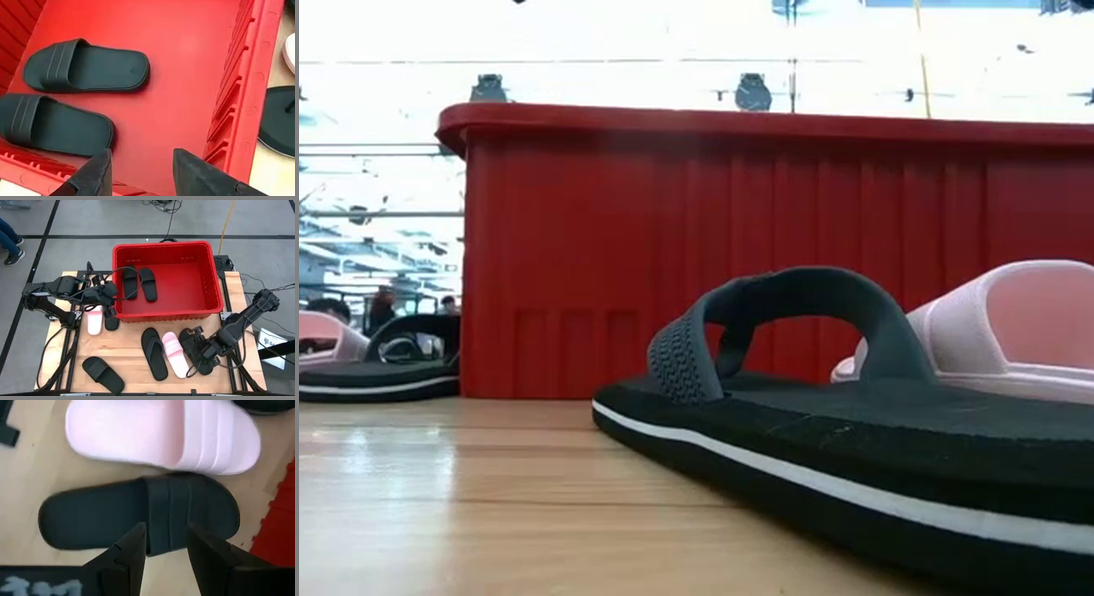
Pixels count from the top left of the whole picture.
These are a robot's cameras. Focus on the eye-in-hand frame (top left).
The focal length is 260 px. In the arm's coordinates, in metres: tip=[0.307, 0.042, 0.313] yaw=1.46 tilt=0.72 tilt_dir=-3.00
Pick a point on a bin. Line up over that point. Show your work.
Bin: pixel (182, 69)
Where the gripper would land: (170, 191)
Offset right in the image ≈ 0.035 m
Offset up in the image ≈ 0.204 m
Image right, in the arm's axes = (cos(yaw), sin(yaw)) = (cos(1.46), sin(1.46)) = (0.111, 0.994)
Image up, in the arm's axes = (-sin(yaw), cos(yaw)) = (-0.994, 0.111)
Move = offset right × image right + offset up × image up = 0.035 × (0.111, 0.994) + 0.204 × (-0.994, 0.111) = (-0.199, 0.057) m
Goal = tip + move = (0.307, 0.042) + (-0.199, 0.057) = (0.108, 0.099) m
Distance to move = √((-0.199)² + 0.057²) = 0.207 m
Lined up before the move (within 0.02 m)? 0.207 ≥ 0.02, so no
